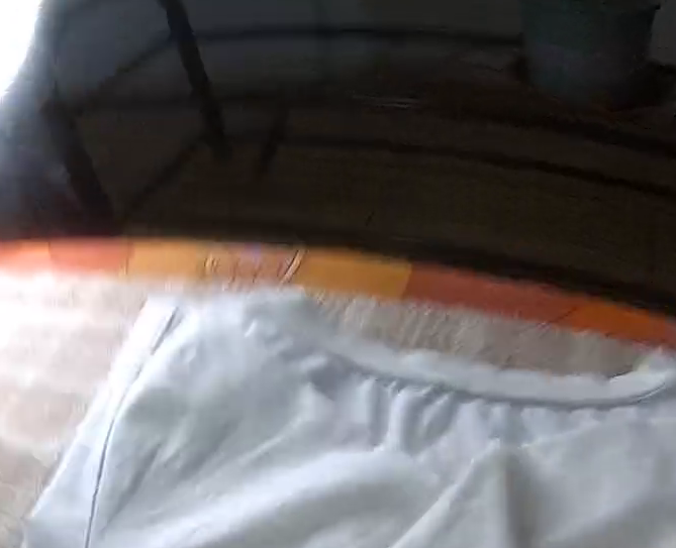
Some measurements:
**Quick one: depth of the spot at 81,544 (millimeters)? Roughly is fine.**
178 millimeters

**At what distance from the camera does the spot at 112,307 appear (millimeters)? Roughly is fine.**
284 millimeters

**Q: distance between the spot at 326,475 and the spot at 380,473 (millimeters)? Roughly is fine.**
16 millimeters

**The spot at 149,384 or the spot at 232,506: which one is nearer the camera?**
the spot at 232,506

